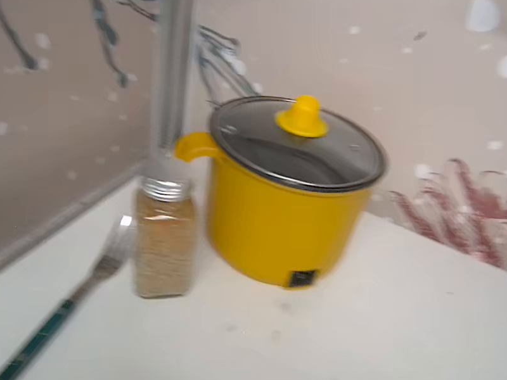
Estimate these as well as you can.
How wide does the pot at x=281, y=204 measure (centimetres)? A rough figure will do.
17 centimetres
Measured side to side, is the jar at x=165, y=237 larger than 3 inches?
No
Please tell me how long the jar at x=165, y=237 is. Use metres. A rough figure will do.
0.12 metres
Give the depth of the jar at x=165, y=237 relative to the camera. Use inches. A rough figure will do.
14 inches
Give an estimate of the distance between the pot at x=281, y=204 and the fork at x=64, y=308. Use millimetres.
200 millimetres
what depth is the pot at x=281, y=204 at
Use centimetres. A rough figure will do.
36 centimetres
